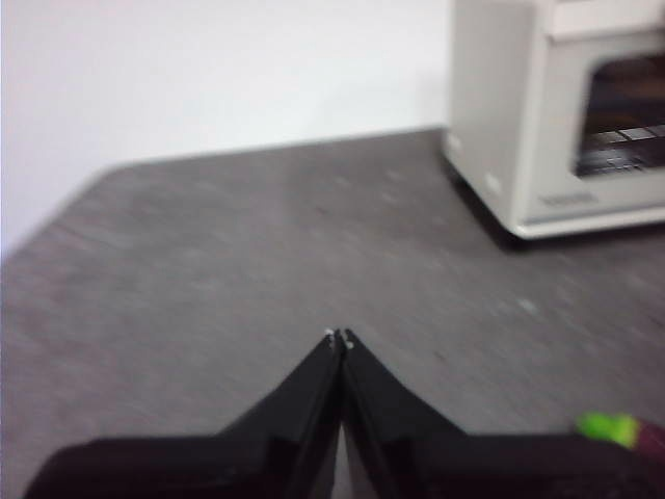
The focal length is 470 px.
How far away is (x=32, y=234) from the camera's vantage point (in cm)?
56.4

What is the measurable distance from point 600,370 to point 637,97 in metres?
0.194

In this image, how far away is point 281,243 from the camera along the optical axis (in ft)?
1.560

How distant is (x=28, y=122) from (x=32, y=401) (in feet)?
1.869

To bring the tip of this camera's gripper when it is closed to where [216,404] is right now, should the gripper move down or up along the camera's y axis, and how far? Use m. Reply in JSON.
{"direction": "down", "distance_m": 0.068}

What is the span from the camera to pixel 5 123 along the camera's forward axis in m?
0.719

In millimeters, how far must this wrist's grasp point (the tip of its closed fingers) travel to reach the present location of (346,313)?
242

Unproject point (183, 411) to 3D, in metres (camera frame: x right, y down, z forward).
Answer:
(-0.098, 0.101, 0.297)

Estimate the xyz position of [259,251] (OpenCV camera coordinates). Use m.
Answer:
(-0.080, 0.001, 0.467)

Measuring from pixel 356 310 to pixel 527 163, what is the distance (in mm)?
169

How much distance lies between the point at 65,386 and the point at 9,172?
23.06 inches

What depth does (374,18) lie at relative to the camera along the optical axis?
0.691 meters

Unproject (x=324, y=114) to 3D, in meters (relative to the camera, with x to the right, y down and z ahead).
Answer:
(-0.025, -0.216, 0.754)

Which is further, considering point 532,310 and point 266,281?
point 266,281

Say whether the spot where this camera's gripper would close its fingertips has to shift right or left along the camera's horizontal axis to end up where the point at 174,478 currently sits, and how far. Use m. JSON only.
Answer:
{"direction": "left", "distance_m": 0.019}

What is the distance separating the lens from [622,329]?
31.9 centimetres

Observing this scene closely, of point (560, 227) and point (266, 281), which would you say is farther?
point (266, 281)

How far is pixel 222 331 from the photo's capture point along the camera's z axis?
1.189ft

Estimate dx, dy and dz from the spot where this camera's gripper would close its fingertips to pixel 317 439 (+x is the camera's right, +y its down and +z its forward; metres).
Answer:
(-0.005, 0.006, -0.035)

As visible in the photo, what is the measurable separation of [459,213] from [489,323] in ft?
0.590

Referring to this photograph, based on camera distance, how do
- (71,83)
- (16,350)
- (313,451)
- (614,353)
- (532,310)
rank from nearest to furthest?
(313,451) < (614,353) < (532,310) < (16,350) < (71,83)

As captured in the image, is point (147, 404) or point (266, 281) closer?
point (147, 404)

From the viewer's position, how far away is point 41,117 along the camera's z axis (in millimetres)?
720

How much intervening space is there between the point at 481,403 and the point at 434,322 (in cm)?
7.8

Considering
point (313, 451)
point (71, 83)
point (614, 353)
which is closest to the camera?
point (313, 451)

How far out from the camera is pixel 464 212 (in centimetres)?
49.2

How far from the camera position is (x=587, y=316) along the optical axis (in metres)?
0.333
